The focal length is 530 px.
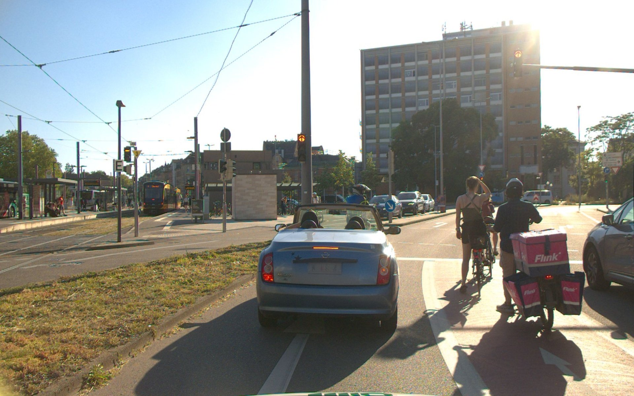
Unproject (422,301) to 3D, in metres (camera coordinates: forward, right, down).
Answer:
(7.86, 1.47, 1.50)

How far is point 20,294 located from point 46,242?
46.6 ft

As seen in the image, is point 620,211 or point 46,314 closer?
point 46,314

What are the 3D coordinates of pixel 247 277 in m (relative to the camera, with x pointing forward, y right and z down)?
(9.34, -1.30, 1.38)

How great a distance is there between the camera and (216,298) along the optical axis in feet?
25.2

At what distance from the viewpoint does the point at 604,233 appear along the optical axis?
8903 mm

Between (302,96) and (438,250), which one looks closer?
(438,250)

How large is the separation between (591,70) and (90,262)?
15.8 meters

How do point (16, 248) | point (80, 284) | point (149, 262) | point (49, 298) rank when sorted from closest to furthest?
1. point (49, 298)
2. point (80, 284)
3. point (149, 262)
4. point (16, 248)

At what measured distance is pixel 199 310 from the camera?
22.6 feet

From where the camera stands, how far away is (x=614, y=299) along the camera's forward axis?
818cm

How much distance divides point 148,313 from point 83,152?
54516 millimetres

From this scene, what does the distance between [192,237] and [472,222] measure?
1493 centimetres

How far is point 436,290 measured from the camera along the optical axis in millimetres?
8794

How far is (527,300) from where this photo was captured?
240 inches

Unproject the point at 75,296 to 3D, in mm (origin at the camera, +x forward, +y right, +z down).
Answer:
(7410, -3430, 1354)

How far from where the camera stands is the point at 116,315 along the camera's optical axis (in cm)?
637

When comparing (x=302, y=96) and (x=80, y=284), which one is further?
(x=302, y=96)

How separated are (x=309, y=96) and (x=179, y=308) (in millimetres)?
10750

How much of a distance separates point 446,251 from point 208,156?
59.3m

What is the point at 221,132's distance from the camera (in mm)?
24616

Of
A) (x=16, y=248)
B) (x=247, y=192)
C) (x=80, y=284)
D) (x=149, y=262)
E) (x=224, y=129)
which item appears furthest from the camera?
(x=247, y=192)

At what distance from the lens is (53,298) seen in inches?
293
